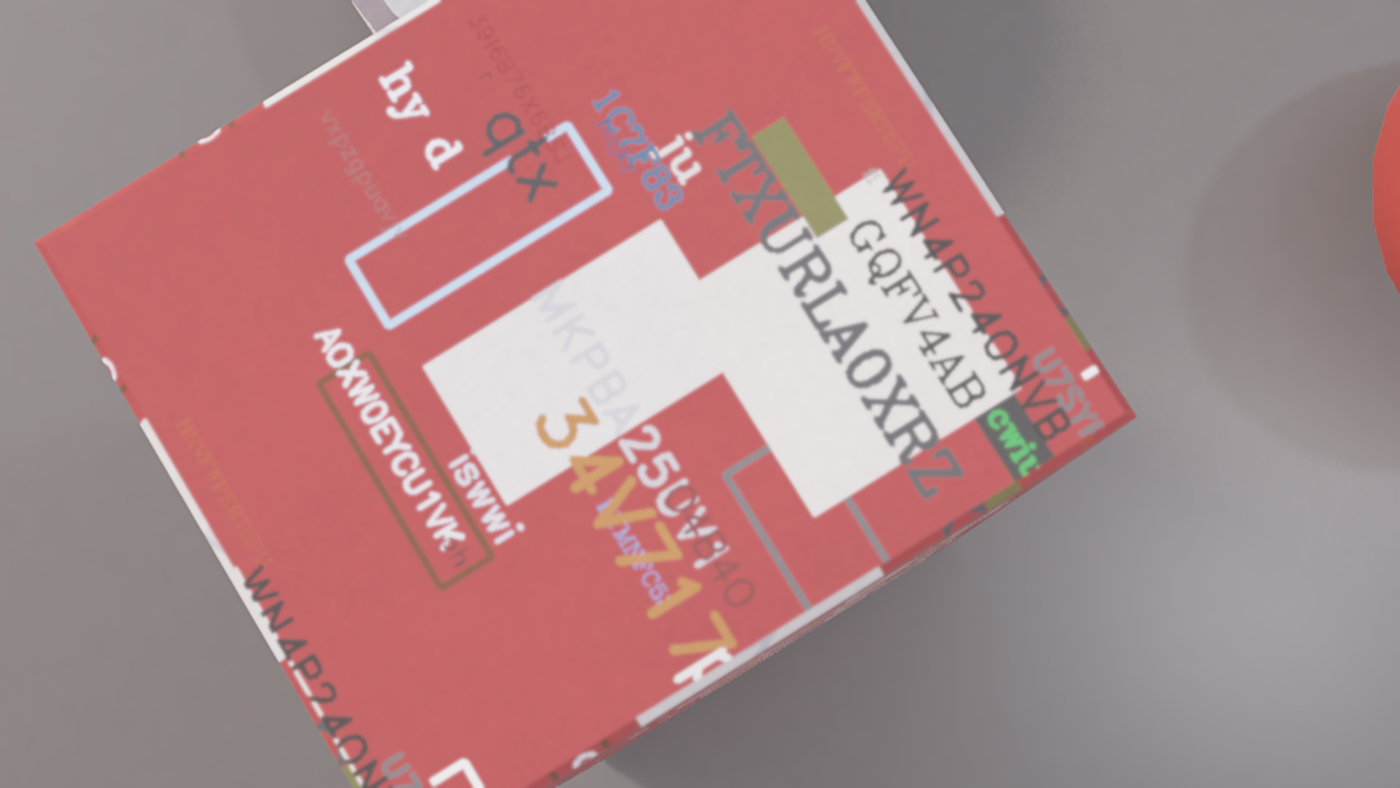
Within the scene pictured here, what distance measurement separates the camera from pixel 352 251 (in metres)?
0.181

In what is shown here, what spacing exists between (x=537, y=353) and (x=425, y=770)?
1.40 inches

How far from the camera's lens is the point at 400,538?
0.178 m

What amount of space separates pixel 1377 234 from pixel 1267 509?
1.98 inches

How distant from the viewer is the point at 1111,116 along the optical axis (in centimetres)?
37.1

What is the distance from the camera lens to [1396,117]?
33.2 centimetres

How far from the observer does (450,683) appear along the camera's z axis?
0.579ft

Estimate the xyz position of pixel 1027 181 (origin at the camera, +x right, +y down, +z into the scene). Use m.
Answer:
(0.057, -0.037, 0.370)

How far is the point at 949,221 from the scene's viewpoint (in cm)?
17.9

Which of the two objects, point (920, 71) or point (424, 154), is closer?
point (424, 154)

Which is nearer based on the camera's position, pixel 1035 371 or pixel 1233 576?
pixel 1035 371

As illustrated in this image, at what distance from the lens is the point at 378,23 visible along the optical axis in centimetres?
34.5

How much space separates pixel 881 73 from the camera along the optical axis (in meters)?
0.181

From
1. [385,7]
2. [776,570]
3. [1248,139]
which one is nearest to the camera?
[776,570]

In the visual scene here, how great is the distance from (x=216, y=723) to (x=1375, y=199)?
210 millimetres

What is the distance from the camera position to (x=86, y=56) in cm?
38.0

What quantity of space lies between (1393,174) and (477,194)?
0.196 metres

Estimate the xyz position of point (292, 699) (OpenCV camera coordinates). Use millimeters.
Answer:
(-70, 52, 365)

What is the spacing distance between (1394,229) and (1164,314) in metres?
0.047

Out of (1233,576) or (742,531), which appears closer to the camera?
(742,531)

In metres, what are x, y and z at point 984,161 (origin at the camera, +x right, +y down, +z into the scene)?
(0.049, -0.040, 0.371)

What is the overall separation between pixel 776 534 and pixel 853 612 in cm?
18.9

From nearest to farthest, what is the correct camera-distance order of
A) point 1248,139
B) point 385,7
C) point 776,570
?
1. point 776,570
2. point 385,7
3. point 1248,139
